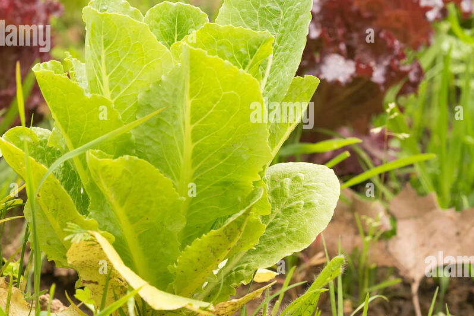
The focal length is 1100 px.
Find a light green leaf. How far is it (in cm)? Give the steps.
Pixel: (204, 137)
Endpoints: (193, 49), (212, 226)
Span in the image = √((212 - 193)² + (226 - 49)²) = 178 px
Actual span ≈ 10.1 cm
Depth = focal length × actual span / span in the image = 1100 × 10.1 / 178 = 62.4 cm
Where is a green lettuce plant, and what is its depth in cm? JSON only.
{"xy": [177, 150], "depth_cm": 62.6}
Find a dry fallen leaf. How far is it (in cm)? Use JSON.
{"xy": [421, 236], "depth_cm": 81.4}
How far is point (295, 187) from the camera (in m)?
0.667
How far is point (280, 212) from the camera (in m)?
0.664
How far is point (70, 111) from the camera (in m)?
0.615
